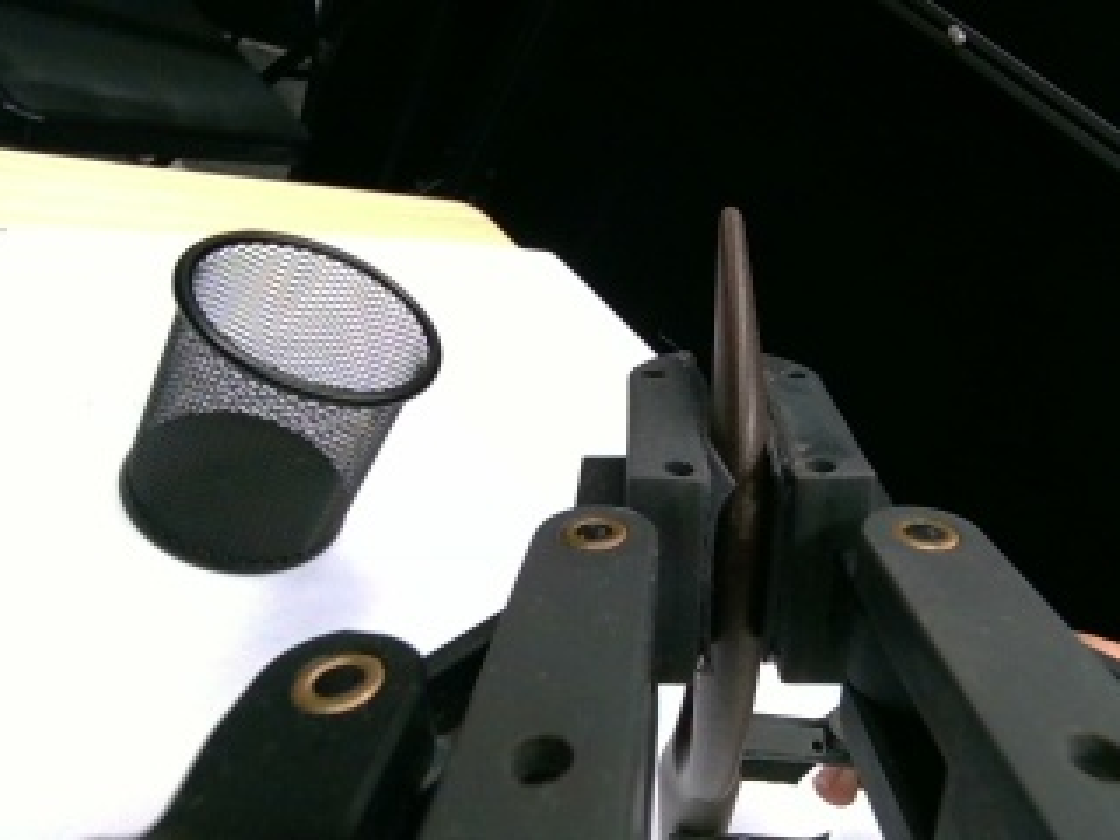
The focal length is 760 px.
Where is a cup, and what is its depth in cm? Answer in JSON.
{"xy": [306, 348], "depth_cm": 30.6}
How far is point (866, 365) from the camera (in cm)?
120.6
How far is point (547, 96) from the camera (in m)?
1.436
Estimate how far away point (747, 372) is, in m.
0.096
